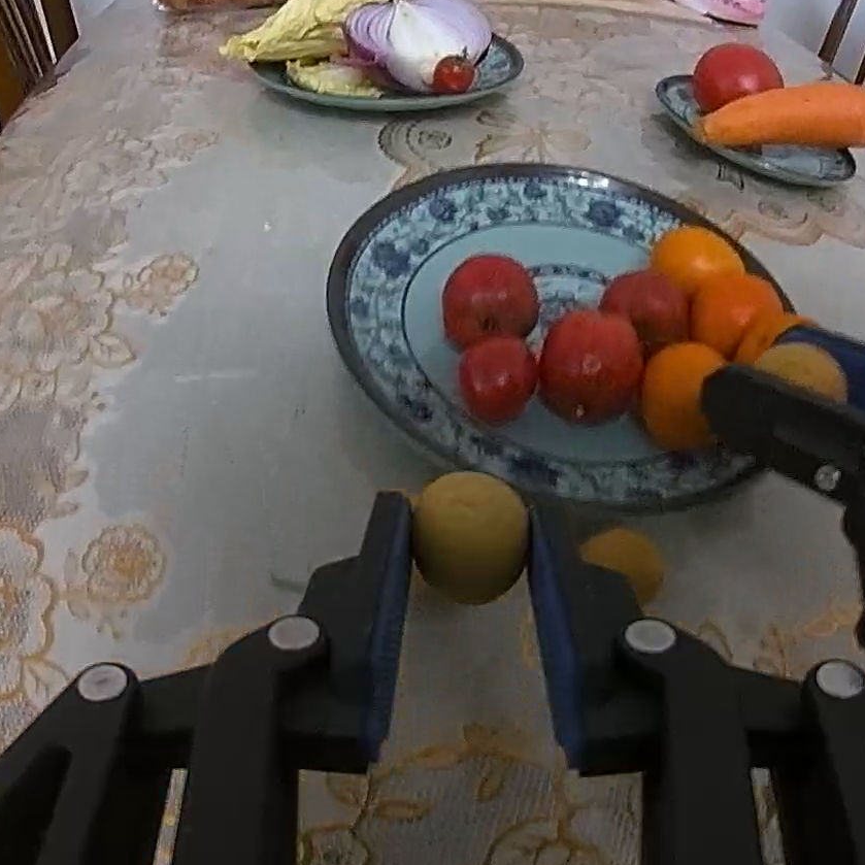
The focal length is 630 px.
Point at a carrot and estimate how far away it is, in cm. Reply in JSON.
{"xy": [835, 114], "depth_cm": 33.0}
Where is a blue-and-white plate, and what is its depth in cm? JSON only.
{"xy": [502, 63], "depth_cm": 38.4}
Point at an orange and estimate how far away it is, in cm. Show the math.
Pixel: (669, 398)
Opposite edges: (670, 449), (688, 342)
Apparent span = √((688 − 670)² + (449 − 342)²) = 109 px
Actual span ≈ 3.2 cm
Depth = focal length × actual span ÷ apparent span = 630 × 3.2 ÷ 109 = 18.5 cm
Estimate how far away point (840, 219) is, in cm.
32.8
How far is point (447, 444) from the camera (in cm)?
17.2
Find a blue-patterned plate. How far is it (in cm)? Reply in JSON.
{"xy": [577, 226], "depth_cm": 26.9}
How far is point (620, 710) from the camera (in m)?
0.068
